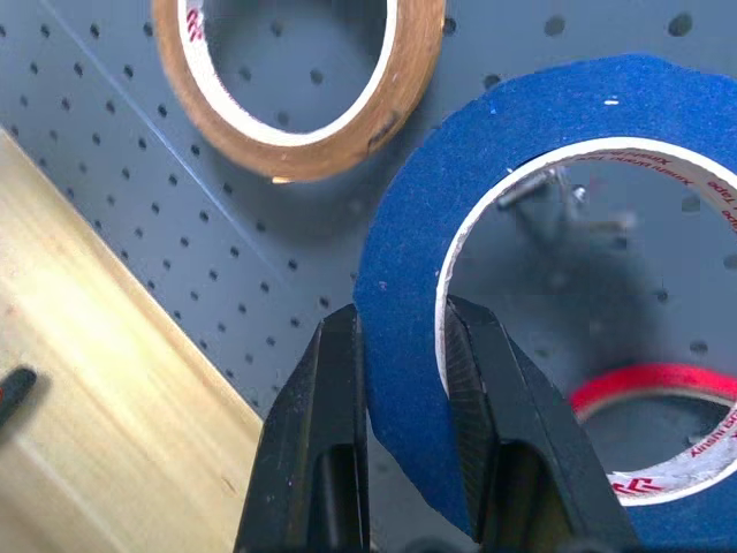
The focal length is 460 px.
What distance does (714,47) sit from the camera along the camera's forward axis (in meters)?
0.131

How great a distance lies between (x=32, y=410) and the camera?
0.768 feet

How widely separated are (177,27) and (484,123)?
153 mm

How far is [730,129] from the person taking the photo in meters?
0.085

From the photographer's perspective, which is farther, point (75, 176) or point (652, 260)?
point (75, 176)

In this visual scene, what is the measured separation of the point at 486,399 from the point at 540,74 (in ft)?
0.213

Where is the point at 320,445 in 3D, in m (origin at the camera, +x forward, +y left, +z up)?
(0.062, 0.006, -0.023)

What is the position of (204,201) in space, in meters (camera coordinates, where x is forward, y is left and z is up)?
(0.240, 0.084, 0.040)

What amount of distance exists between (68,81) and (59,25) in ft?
0.089

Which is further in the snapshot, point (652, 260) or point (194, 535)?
point (194, 535)

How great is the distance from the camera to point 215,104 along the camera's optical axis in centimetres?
18.3

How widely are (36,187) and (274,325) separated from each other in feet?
0.534

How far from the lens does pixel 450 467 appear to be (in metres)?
0.085

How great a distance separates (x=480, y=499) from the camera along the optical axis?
0.067 metres

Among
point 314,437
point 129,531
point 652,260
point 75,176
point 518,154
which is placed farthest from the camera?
point 75,176

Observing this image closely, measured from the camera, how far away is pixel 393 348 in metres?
0.088

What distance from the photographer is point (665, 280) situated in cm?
15.6
